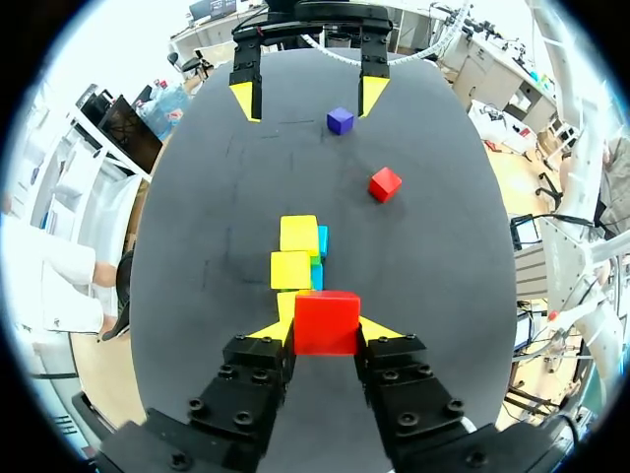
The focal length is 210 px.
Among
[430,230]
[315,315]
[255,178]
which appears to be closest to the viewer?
[315,315]

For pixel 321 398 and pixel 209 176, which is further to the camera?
pixel 209 176

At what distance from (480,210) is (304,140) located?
1.042ft

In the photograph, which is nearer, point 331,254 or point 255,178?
point 331,254

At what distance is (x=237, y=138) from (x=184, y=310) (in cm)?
29.9

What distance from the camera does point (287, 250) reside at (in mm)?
172

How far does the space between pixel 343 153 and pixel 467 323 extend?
1.043ft

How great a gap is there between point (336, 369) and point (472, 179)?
14.59 inches

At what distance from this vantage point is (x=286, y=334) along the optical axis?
0.087 meters

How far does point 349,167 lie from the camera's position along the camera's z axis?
29.3 cm

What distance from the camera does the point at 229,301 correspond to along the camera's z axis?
245mm

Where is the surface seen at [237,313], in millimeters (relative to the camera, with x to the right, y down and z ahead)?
(-113, 94, 241)

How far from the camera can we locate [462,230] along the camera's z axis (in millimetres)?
266

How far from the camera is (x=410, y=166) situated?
294mm

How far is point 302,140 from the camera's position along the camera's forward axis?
1.010ft

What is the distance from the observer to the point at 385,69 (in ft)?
0.375

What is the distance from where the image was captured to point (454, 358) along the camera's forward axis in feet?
0.712

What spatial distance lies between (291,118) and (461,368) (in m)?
0.493

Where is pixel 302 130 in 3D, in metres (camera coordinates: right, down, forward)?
(-0.037, -0.186, 0.314)

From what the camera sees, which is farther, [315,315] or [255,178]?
[255,178]

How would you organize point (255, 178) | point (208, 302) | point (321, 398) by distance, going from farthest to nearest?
point (255, 178) > point (208, 302) > point (321, 398)

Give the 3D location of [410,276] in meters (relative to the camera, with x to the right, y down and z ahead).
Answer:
(0.112, 0.046, 0.250)
